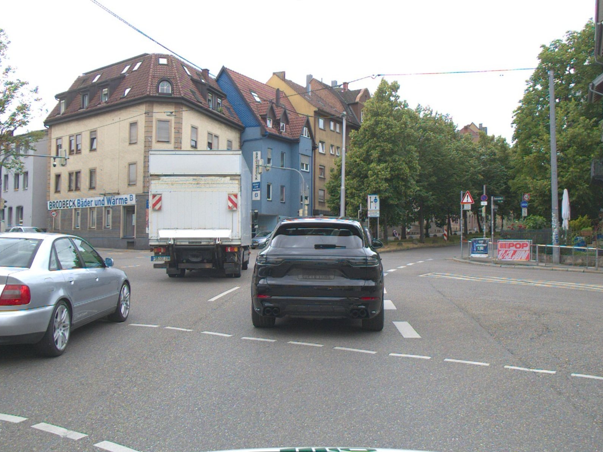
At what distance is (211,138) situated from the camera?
177 feet

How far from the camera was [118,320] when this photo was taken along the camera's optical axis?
30.4 ft

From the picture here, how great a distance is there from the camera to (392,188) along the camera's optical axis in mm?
46278

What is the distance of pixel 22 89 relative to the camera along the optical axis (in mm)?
28548

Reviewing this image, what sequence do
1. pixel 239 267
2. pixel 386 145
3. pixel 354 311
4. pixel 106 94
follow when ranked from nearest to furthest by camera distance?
pixel 354 311 → pixel 239 267 → pixel 386 145 → pixel 106 94

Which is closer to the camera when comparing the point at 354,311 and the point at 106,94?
the point at 354,311

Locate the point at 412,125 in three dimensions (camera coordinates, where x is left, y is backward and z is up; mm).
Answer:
(-9330, -51172, 8035)

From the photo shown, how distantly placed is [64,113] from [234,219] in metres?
45.9

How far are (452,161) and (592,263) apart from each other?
23.4 m

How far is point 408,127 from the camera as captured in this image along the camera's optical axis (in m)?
45.8

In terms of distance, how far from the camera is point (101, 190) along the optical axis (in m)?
51.9

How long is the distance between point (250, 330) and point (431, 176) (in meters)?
50.1

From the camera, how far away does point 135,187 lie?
48.8 m

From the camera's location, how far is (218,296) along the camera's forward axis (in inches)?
522

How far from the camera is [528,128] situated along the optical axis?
51080 mm

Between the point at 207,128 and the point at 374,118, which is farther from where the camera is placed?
the point at 207,128

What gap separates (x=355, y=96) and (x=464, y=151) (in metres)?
28.2

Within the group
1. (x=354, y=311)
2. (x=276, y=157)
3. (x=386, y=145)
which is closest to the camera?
(x=354, y=311)

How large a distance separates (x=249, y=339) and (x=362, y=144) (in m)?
41.4

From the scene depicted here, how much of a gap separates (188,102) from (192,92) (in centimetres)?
256

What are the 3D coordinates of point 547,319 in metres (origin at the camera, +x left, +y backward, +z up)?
(-4.18, -10.41, -1.52)

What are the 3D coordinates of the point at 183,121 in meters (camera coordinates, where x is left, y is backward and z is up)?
(9.56, -49.24, 8.11)

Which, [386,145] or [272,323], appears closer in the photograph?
[272,323]
